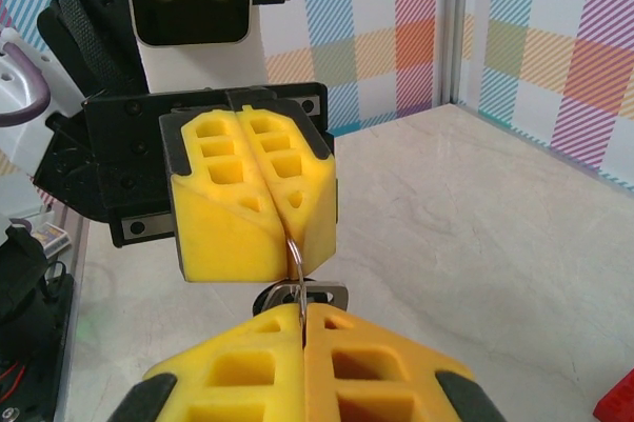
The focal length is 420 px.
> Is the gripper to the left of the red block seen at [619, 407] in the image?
Yes
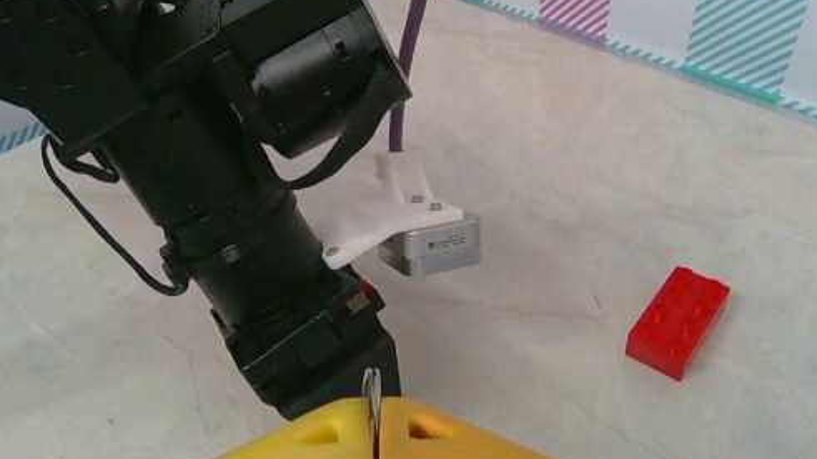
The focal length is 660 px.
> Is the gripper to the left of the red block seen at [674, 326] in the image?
Yes
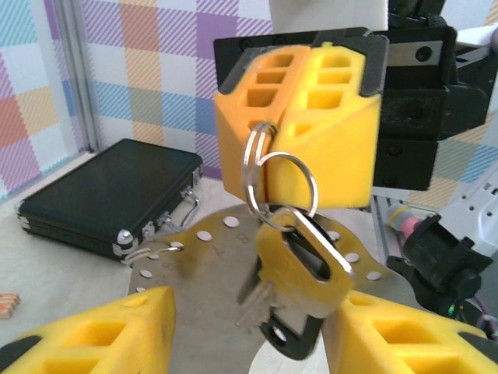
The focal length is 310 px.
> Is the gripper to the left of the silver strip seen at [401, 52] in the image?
Yes
